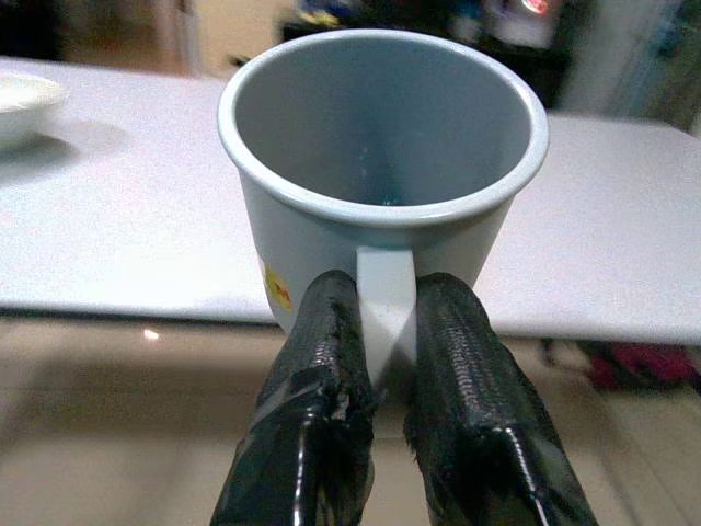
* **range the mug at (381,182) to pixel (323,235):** 8.0 cm
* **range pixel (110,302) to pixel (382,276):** 27.1 cm
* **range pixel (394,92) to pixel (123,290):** 25.4 cm
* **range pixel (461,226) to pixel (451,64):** 6.0 cm
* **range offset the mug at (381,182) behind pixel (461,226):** 7.8 cm
